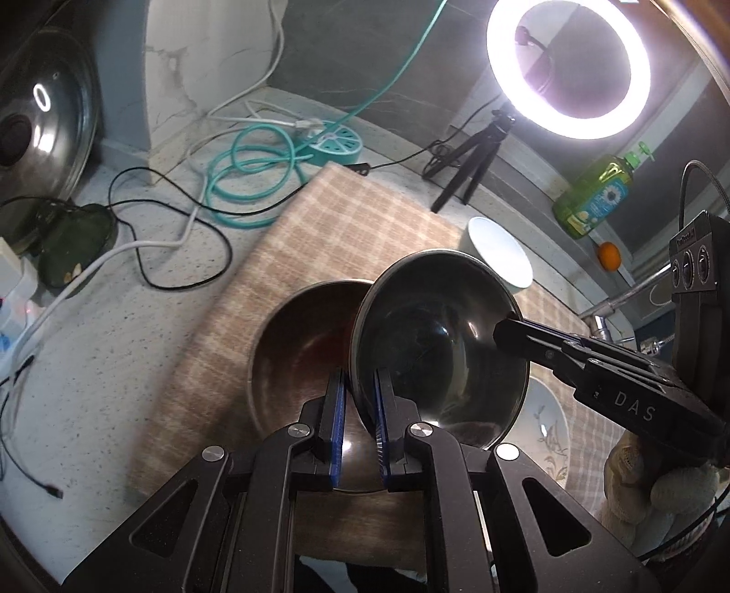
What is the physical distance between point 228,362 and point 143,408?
10.3 cm

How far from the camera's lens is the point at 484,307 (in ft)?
0.521

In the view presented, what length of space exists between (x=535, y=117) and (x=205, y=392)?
0.508 metres

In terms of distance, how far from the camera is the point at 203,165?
32.7cm

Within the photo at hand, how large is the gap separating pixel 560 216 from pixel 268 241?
1.834 feet

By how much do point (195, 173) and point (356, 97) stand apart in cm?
30.5

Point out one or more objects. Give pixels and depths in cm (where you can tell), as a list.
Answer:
- white bowl (502,256): 30.8 cm
- tripod (492,137): 33.4 cm
- faucet (630,297)
- green soap bottle (598,196)

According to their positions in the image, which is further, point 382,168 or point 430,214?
point 382,168

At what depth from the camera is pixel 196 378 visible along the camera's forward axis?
0.192m

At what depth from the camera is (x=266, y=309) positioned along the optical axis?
241 mm

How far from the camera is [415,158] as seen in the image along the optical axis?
1.520ft

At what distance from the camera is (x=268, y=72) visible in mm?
374

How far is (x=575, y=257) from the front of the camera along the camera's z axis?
49.7cm

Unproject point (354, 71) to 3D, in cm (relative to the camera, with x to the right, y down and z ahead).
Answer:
(-1.0, -40.0, 36.3)

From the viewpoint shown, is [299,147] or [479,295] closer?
[479,295]

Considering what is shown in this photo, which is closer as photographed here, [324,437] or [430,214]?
[324,437]

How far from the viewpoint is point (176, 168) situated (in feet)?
1.014

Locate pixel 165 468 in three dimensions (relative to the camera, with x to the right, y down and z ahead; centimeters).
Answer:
(-15.1, 12.9, 15.0)
